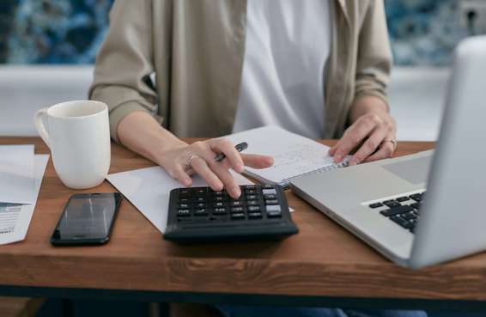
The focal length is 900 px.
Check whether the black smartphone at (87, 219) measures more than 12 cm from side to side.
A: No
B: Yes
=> A
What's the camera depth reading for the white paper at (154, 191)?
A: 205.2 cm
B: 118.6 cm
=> B
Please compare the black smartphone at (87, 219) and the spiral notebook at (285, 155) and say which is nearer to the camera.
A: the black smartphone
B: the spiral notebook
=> A
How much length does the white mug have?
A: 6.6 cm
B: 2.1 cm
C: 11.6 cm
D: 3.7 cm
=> C
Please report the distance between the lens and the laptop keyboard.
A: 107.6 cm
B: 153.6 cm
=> A
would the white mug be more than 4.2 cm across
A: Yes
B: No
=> A
